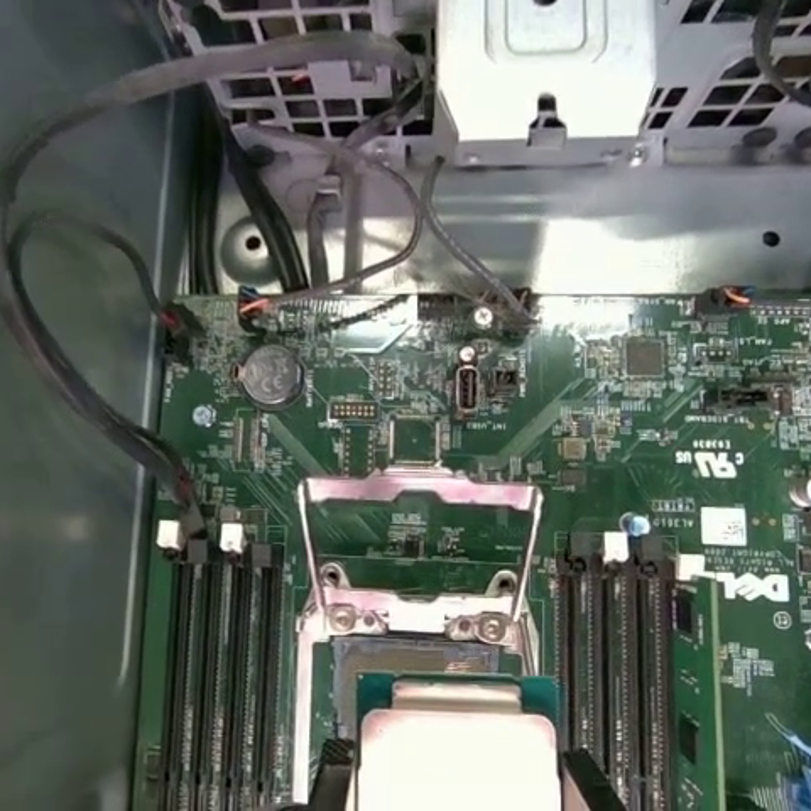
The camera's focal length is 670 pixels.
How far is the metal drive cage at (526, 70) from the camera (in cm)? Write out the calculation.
Physical span ≈ 4.7 cm
Endpoints: (438, 70), (654, 70)
Apparent span = 654 − 438 = 216 px
Distance = focal length × physical span / apparent span = 670 × 4.7 / 216 = 14.6 cm
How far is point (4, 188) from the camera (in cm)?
14.2
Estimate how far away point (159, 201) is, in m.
0.237
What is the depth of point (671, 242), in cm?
23.6
